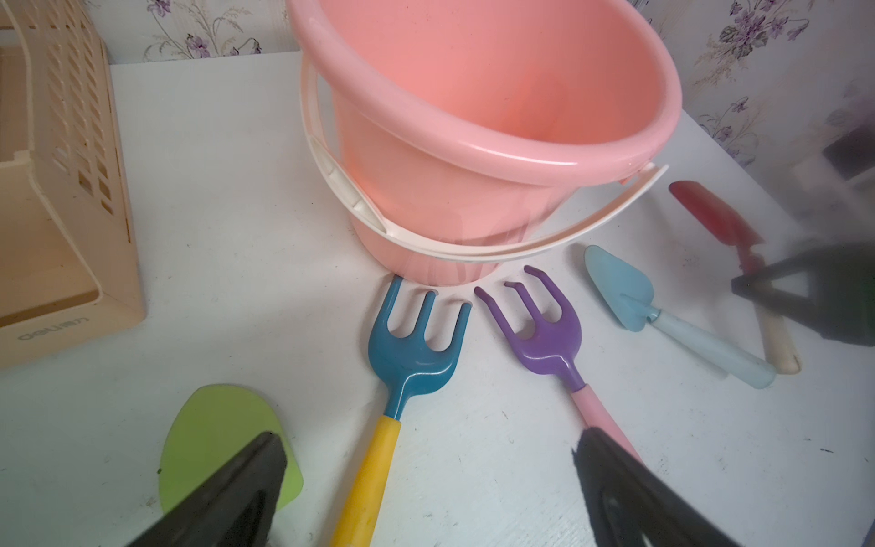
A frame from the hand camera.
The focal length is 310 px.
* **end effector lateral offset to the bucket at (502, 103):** 66 mm right
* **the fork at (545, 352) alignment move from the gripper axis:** 98 mm right / 91 mm down
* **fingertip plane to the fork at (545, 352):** 144 mm
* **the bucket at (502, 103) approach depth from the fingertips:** 256 mm
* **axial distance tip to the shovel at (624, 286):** 220 mm
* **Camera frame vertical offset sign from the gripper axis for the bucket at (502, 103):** Up
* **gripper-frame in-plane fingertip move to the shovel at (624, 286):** 204 mm right / 72 mm down
